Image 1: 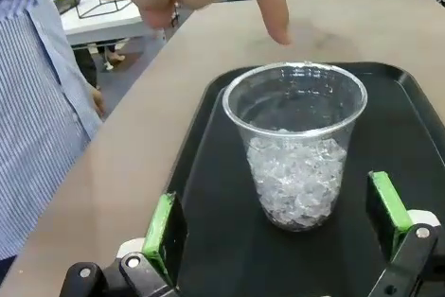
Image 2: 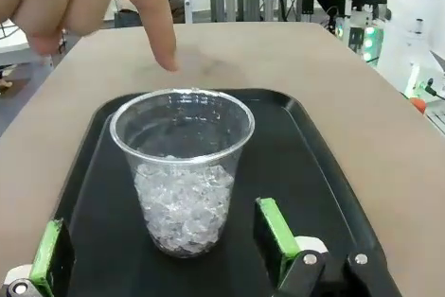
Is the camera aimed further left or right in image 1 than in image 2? Left.
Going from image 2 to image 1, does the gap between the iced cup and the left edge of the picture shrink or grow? Grow.
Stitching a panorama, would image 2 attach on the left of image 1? No.
